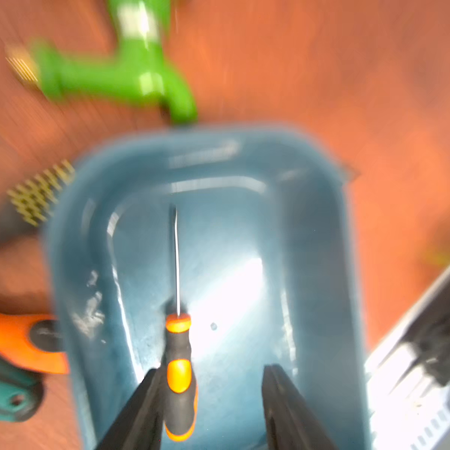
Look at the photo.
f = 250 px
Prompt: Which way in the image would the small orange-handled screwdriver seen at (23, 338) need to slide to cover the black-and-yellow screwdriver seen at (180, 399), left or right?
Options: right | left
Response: right

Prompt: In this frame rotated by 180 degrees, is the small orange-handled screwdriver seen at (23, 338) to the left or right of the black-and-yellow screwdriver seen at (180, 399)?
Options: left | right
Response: right

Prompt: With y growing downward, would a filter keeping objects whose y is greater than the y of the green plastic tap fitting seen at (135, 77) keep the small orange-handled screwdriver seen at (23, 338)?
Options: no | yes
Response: yes

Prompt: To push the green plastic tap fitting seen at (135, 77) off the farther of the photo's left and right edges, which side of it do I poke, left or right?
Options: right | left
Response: left

